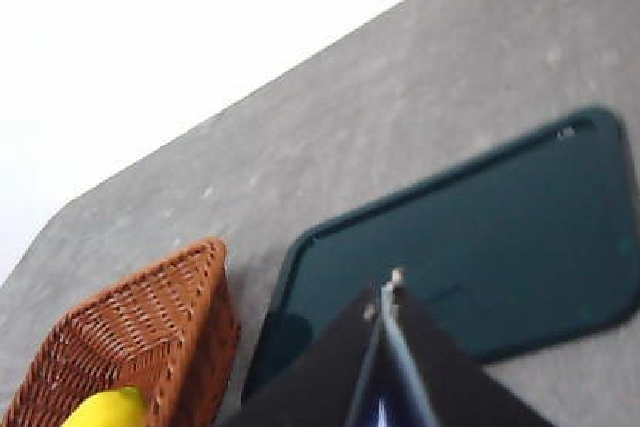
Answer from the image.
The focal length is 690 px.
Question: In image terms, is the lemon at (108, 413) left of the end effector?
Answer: Yes

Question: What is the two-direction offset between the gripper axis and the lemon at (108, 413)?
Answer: Left: 17.1 cm, down: 22.9 cm.

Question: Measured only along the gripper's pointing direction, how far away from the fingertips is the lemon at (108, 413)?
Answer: About 24.8 cm.

